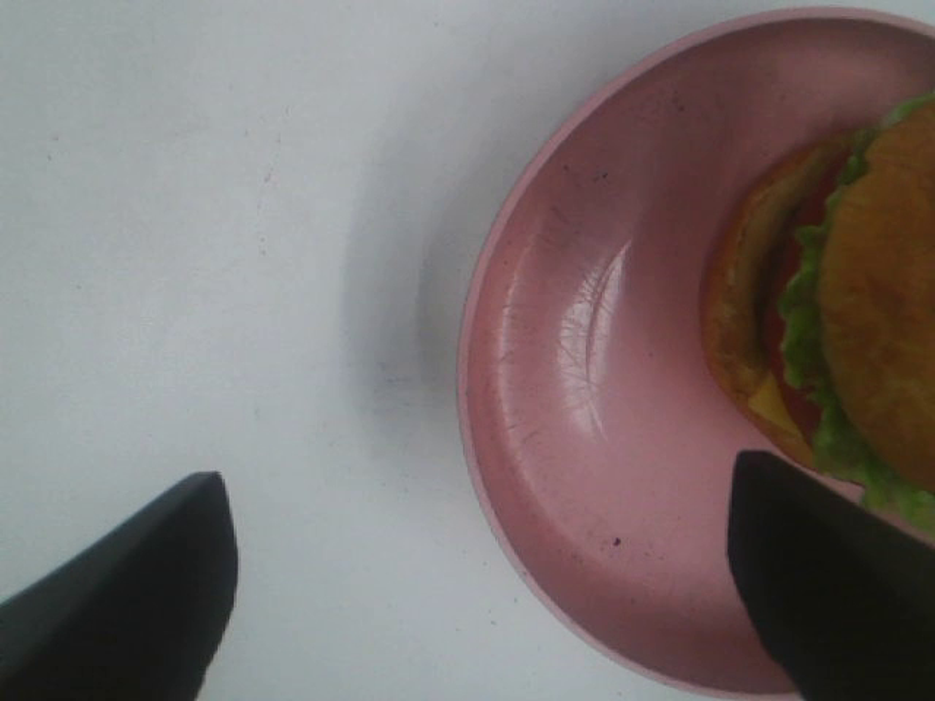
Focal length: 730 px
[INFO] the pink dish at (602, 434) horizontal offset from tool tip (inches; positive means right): 2
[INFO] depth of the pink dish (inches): 9
